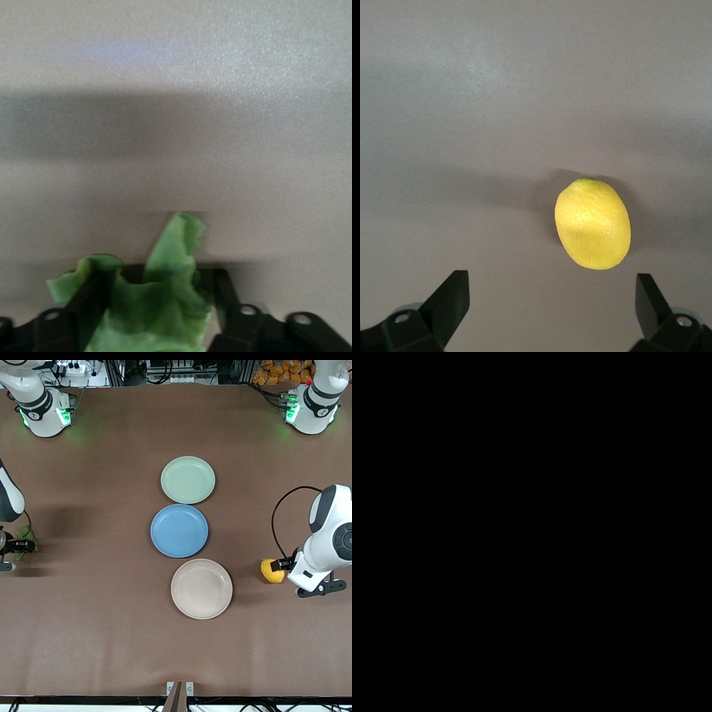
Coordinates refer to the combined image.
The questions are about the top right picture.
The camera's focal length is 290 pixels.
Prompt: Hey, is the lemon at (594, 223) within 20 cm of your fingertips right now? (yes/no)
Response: yes

